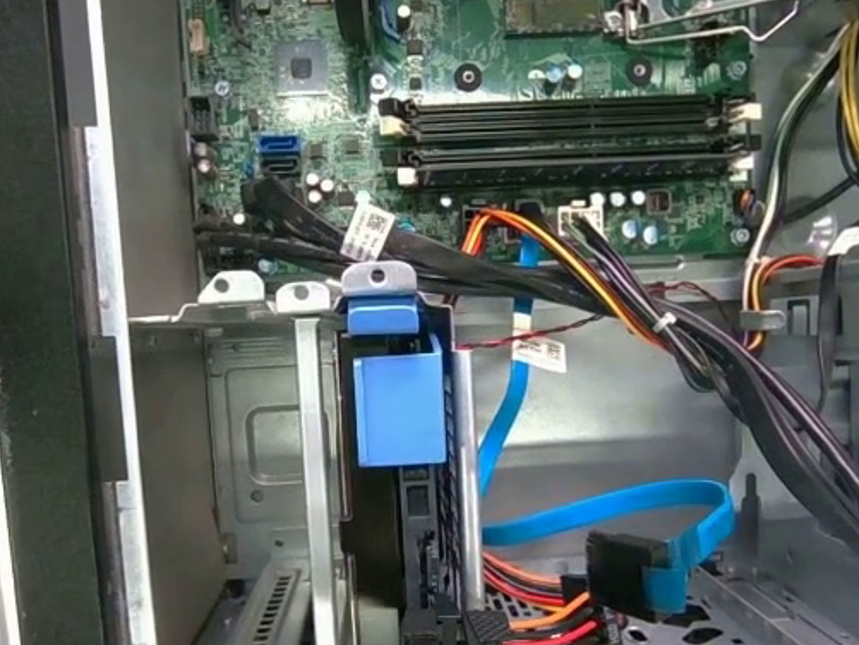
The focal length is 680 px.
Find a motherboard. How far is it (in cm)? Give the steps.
Position in the image: (432, 90)
Edges: (187, 108), (755, 108)
Span in the image = 755 − 187 = 568 px
Real span ≈ 23.7 cm
Distance from the camera = focal length × real span ÷ span in the image = 680 × 23.7 ÷ 568 = 28.4 cm
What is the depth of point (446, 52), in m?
0.29
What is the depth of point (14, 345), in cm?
14.0
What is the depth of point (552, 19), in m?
0.29
